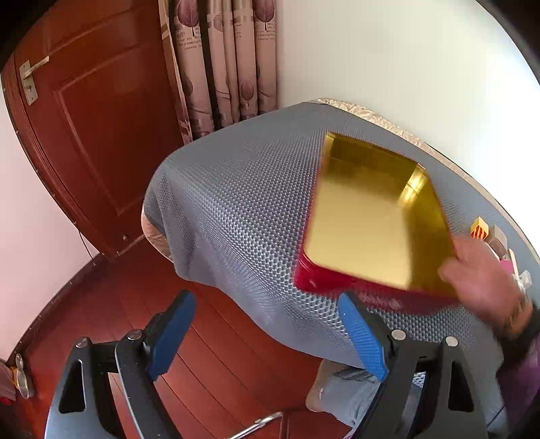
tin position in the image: (366, 225)
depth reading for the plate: Can't see any plate
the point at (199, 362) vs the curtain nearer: The curtain
